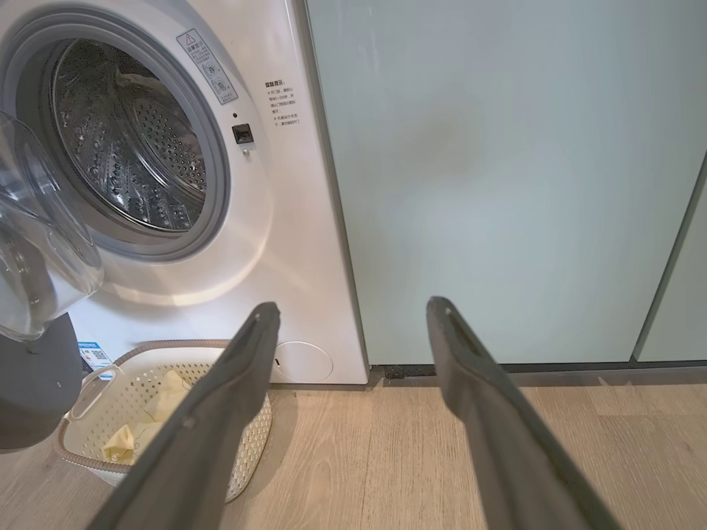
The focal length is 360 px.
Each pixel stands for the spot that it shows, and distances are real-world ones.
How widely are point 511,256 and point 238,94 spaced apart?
15.81 inches

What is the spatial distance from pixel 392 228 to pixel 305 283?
16.2 cm

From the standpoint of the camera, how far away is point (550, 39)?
0.347m

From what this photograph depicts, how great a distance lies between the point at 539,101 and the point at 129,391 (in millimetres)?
779

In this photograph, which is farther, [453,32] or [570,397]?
[570,397]

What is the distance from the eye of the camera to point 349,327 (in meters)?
0.593

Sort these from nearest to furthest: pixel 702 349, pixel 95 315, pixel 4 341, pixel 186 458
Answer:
pixel 186 458, pixel 4 341, pixel 702 349, pixel 95 315

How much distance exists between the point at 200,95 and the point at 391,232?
289mm

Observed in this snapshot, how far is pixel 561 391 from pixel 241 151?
66.4 centimetres

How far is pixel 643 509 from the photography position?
18.30 inches

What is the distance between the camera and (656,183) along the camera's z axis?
414mm

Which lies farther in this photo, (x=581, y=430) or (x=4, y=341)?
(x=581, y=430)

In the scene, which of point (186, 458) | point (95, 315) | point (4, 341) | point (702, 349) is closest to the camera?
point (186, 458)

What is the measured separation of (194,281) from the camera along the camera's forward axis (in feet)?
1.967

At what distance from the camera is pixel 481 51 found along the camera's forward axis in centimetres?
35.9

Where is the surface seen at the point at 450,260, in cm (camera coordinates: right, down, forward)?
(13.3, -0.6, 49.9)

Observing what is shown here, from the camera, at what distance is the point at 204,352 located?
65.5cm

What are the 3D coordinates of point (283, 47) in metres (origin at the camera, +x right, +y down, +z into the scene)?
(-0.073, -0.227, 0.373)

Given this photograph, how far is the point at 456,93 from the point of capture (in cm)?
38.2

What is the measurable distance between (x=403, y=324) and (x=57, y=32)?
59.4 centimetres

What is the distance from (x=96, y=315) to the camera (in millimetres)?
657

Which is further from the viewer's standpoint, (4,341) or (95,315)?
(95,315)

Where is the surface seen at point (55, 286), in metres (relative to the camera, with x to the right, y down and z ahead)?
(-0.341, 0.025, 0.404)
